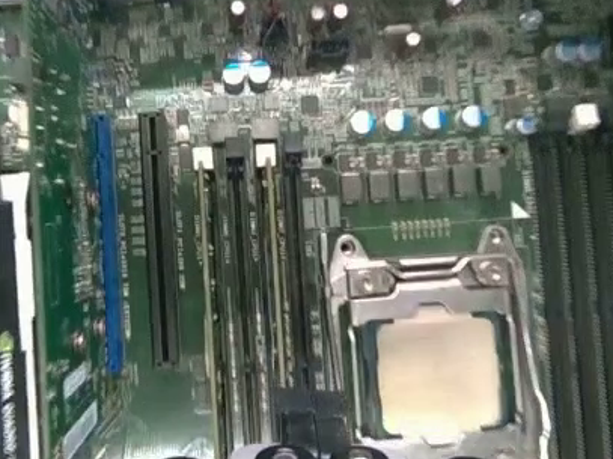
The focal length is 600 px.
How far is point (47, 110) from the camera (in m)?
0.157
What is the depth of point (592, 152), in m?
0.223
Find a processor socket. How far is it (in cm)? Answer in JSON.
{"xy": [433, 351], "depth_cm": 21.2}
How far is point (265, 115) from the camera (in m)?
0.222
